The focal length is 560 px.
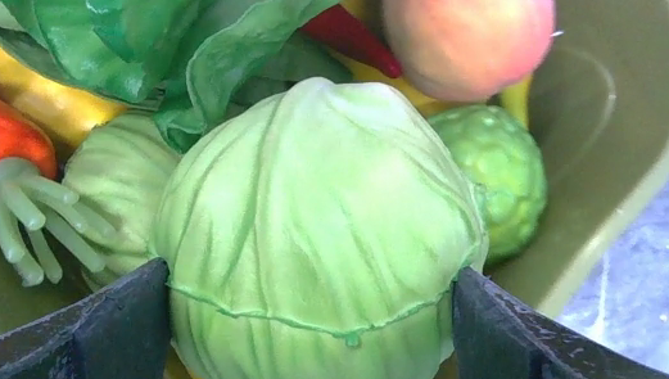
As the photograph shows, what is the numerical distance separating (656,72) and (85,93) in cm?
25.0

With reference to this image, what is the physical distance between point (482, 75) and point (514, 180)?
0.146 feet

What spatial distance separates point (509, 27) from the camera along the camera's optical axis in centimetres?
21.3

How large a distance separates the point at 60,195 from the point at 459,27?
0.16 meters

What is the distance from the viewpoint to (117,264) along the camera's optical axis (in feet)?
0.72

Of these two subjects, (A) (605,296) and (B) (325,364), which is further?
(A) (605,296)

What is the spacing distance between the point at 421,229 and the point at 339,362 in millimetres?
36

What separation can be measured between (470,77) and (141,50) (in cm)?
12.7

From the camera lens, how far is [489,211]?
215 millimetres

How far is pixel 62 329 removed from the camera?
9.4 cm

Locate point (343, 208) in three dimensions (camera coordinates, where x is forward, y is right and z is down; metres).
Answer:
(0.126, 0.002, 0.004)

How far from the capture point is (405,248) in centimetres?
12.7

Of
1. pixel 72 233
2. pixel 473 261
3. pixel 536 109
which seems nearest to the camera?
pixel 473 261

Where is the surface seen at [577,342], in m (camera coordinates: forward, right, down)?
(0.090, 0.040, 0.025)

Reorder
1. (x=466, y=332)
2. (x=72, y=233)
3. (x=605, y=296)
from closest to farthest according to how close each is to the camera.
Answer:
(x=466, y=332), (x=72, y=233), (x=605, y=296)

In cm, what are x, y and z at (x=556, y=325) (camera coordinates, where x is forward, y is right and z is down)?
(9.9, 4.0, 2.5)

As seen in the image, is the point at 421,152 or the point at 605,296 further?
the point at 605,296

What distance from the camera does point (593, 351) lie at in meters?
0.09

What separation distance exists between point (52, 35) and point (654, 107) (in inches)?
9.37

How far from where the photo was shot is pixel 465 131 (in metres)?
0.23

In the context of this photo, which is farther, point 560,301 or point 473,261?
point 560,301

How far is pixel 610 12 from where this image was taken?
0.812 feet

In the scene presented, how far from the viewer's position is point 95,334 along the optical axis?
0.09 metres
